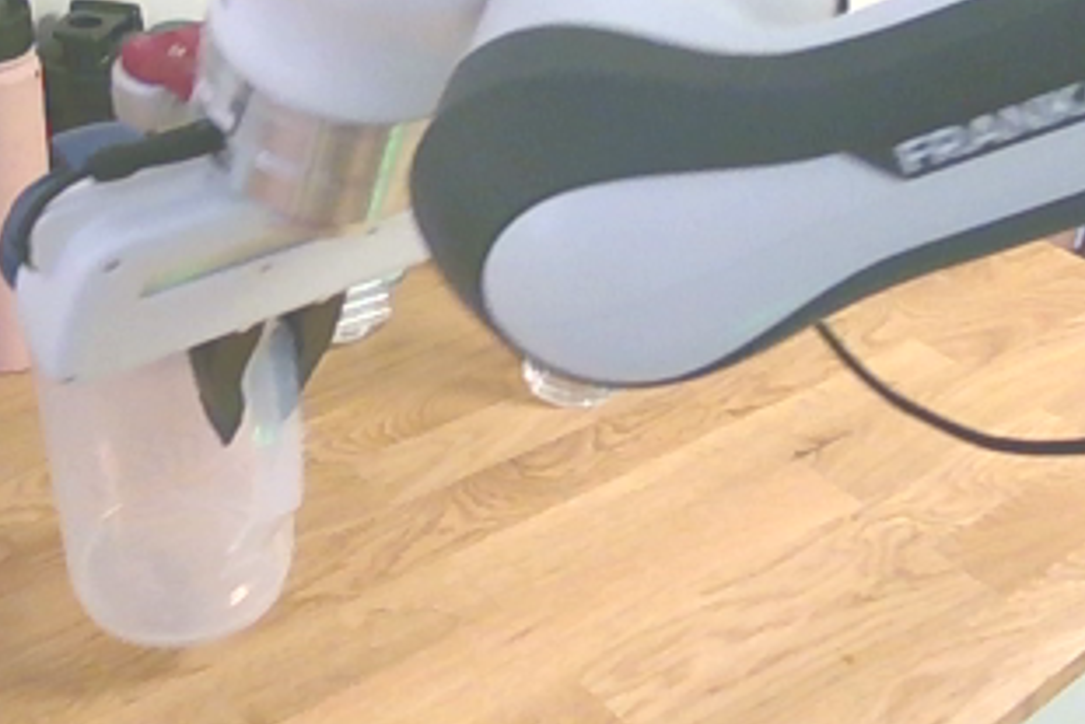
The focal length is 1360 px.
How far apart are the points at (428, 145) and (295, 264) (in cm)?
17.4
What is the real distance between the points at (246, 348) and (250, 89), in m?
0.148
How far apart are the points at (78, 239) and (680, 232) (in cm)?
20.8
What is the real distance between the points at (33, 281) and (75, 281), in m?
0.028
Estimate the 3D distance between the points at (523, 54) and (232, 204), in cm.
15.8
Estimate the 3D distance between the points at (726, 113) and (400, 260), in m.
0.254
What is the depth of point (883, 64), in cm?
27.6
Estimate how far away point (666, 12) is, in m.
0.314
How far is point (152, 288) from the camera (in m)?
0.453
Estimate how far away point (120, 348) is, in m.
0.466
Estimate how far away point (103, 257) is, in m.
0.426
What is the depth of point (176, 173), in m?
0.438
